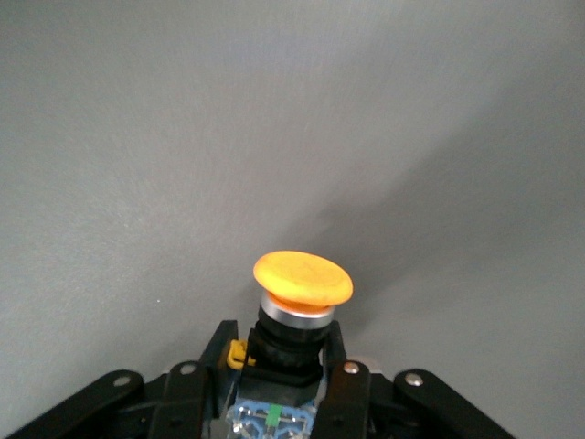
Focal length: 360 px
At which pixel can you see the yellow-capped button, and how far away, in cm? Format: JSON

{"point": [302, 278], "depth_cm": 13.0}

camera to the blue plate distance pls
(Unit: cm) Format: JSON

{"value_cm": null}

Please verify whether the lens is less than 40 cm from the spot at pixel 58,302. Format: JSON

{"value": true}

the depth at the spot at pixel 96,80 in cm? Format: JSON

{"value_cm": 18.0}

